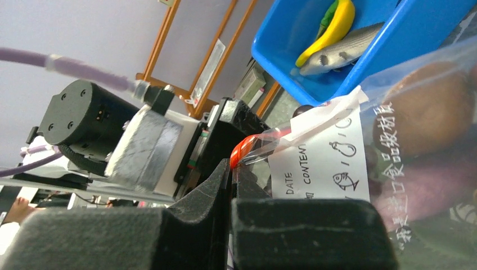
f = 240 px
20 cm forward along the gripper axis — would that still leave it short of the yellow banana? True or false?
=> True
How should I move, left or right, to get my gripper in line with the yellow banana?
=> Right
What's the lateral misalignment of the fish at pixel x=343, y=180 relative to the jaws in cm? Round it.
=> Right 6 cm
